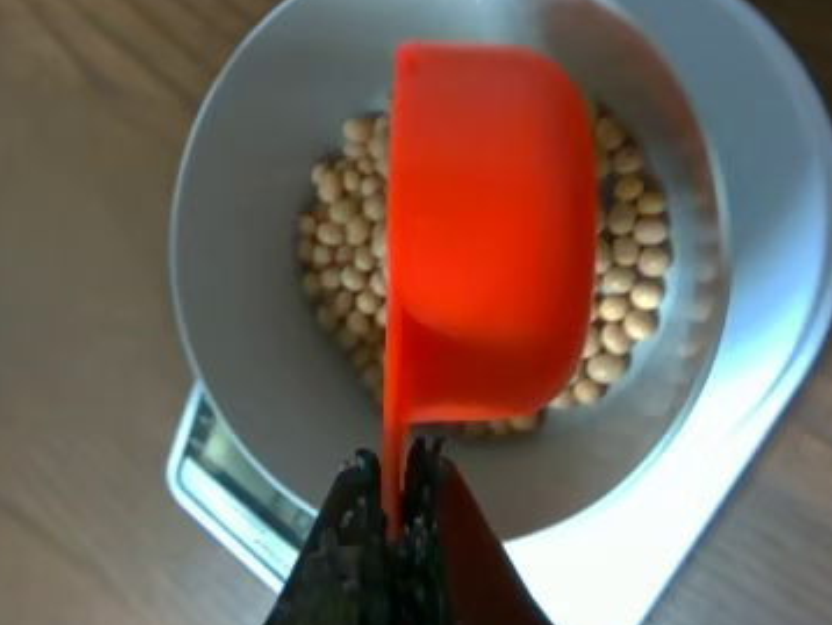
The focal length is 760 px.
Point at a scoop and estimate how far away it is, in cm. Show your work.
Position in the image: (489, 133)
Endpoints: (388, 286), (590, 290)
Span in pixels = sqrt((590 - 388)^2 + (290 - 286)^2) = 202 px
Real span ≈ 2.6 cm
Depth = focal length * real span / span in pixels = 760 * 2.6 / 202 = 9.8 cm
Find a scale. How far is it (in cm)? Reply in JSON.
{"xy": [598, 563], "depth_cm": 19.1}
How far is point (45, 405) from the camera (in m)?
0.323
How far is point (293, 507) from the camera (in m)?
0.244
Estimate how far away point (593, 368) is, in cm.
16.9
